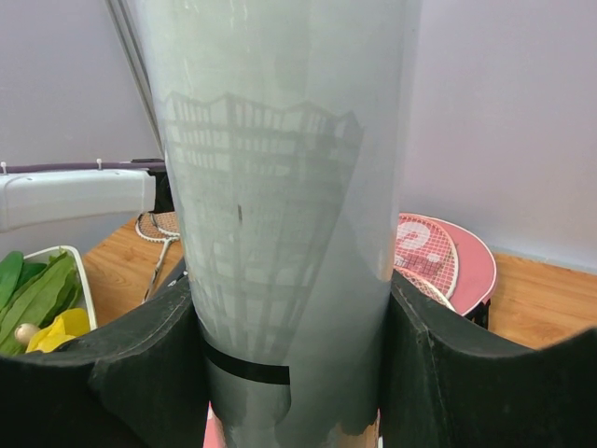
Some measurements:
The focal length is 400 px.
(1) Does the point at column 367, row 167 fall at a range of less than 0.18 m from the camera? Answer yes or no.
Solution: Yes
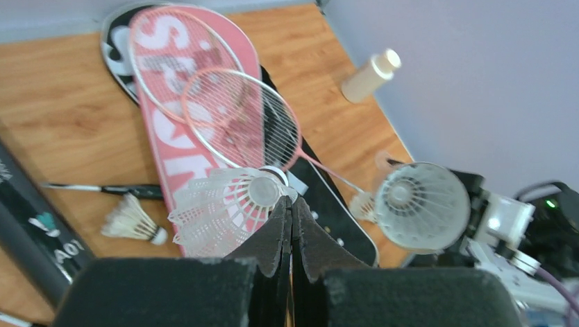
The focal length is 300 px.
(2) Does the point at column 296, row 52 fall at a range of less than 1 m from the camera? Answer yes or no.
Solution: Yes
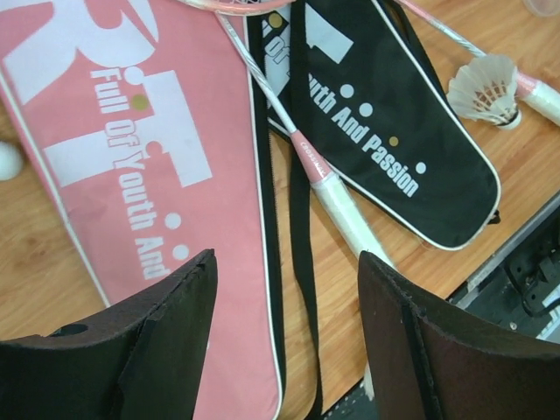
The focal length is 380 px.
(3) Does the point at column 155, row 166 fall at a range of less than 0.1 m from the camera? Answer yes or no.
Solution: No
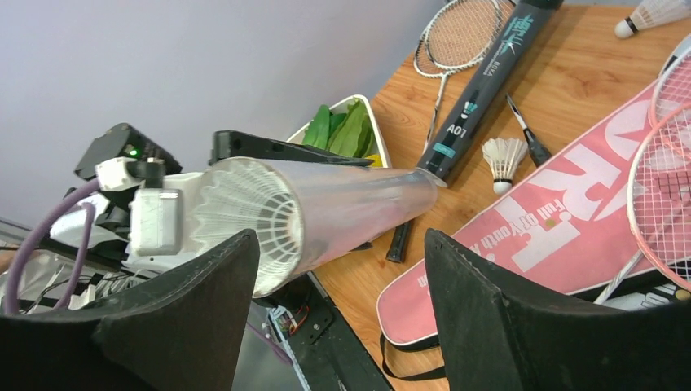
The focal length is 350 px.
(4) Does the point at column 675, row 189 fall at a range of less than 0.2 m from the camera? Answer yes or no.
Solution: No
